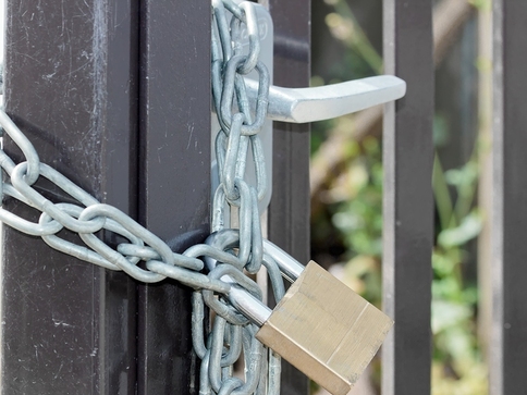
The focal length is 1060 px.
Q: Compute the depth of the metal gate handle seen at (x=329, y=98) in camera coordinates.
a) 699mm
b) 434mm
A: a
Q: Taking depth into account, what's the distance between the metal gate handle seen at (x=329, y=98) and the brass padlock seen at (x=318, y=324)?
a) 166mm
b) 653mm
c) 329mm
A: a
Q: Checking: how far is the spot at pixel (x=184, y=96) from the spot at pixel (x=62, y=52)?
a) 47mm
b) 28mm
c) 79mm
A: c
